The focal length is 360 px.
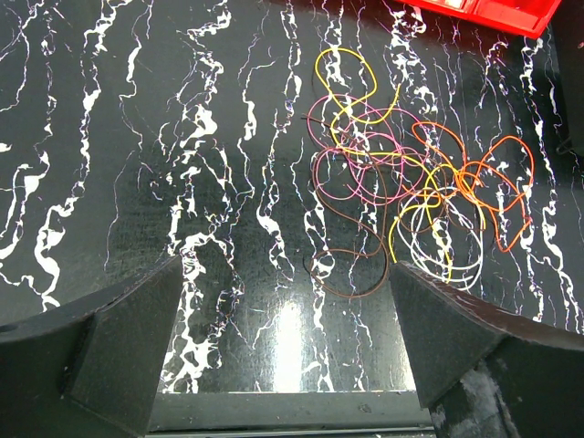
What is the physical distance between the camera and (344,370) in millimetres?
379

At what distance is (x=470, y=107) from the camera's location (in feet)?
1.659

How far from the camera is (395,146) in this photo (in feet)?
1.513

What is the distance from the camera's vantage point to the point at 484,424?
0.081m

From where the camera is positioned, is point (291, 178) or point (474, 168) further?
point (474, 168)

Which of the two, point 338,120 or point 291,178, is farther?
point 338,120

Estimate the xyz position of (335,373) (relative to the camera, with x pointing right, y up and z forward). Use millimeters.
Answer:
(45, -161, 376)

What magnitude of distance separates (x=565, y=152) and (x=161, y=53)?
58.1 centimetres

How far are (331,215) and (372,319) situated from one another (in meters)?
0.127

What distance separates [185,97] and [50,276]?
0.785 ft

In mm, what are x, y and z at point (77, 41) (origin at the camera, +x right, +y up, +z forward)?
(-248, 208, 404)

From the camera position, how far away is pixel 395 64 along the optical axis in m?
0.496

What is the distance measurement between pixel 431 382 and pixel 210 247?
0.990ft

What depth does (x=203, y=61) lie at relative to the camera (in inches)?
17.03

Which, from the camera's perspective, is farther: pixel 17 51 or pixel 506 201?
pixel 506 201

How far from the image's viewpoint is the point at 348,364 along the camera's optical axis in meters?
0.381

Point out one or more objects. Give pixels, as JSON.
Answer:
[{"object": "cables", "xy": [401, 188]}]

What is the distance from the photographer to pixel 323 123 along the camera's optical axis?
44.5cm
